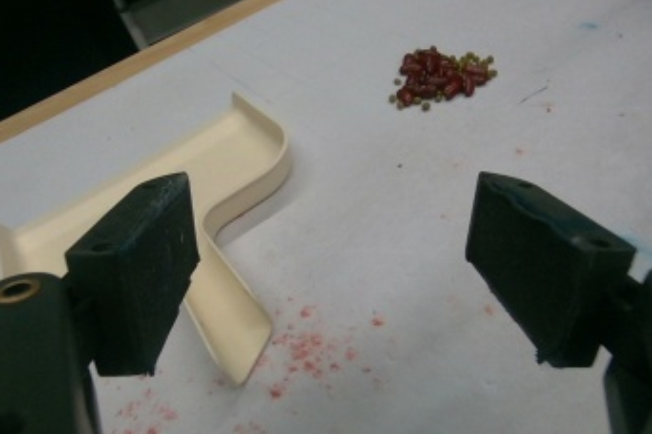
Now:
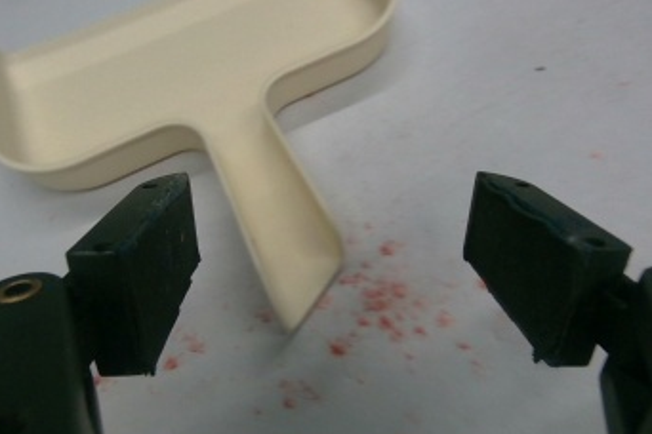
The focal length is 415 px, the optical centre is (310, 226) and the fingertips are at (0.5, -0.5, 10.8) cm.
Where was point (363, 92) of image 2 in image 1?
[279, 205]
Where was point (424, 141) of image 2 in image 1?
[324, 231]
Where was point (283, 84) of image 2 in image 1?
[217, 211]
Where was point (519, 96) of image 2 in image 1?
[387, 186]
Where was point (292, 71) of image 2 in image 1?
[222, 200]
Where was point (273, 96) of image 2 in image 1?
[210, 222]
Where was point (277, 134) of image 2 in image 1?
[215, 249]
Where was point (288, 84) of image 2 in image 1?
[221, 211]
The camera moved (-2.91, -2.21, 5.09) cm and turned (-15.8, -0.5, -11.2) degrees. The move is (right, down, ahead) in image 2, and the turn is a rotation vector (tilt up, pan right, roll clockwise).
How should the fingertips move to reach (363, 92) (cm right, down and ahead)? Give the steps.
Match in image 1: (279, 205)
Lens distortion: small
Corrected for the turn = (279, 205) rotated by (15.8, 0.5, 11.2) degrees = (298, 81)
Parallax in x = 298 - 363 = -65 px
Pixels from centre = 298 - 310 = -12 px
Depth = (focal length * move right - pixels from centre * move ahead) / parallax = (415 * (-2.91) - (-12) * 5.09) / (-65) = (-1207.65 - (-61.08)) / (-65) = -1146.57 / (-65) = 17.6 cm
Right of the camera = (x - centre x) * depth / focal length = (363 - 310) * 17.6 / 415 = 2.2 cm
Down from the camera = (y - centre y) * depth / focal length = (92 - 226) * 17.6 / 415 = -5.7 cm
Offset = (right, down, depth) - fingertips = (2.2, -5.7, 17.6) - (0.5, -0.5, 10.8) = (1.7, -5.2, 6.8) cm
Is that point where the fingertips would close? no
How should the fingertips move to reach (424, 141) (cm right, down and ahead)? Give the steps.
Match in image 1: (324, 231)
Lens distortion: small
Corrected for the turn = (324, 231) rotated by (15.8, 0.5, 11.2) degrees = (338, 118)
Parallax in x = 338 - 424 = -86 px
Pixels from centre = 338 - 310 = 28 px
Depth = (focal length * move right - pixels from centre * move ahead) / parallax = (415 * (-2.91) - 28 * 5.09) / (-86) = (-1207.65 - 142.52) / (-86) = -1350.17 / (-86) = 15.7 cm
Right of the camera = (x - centre x) * depth / focal length = (424 - 310) * 15.7 / 415 = 4.3 cm
Down from the camera = (y - centre y) * depth / focal length = (141 - 226) * 15.7 / 415 = -3.2 cm
Offset = (right, down, depth) - fingertips = (4.3, -3.2, 15.7) - (0.5, -0.5, 10.8) = (3.8, -2.7, 4.9) cm
Is that point where the fingertips would close? no
